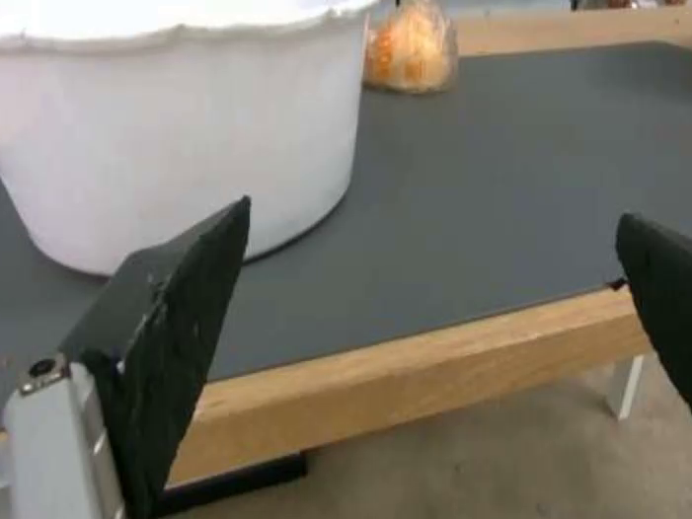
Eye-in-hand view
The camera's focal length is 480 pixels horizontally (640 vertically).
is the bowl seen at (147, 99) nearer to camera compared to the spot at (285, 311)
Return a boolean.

true

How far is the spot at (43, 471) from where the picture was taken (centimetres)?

7

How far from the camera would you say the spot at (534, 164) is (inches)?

13

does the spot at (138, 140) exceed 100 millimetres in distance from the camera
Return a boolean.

true

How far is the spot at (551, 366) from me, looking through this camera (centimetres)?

21

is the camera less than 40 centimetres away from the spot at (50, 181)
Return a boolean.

true

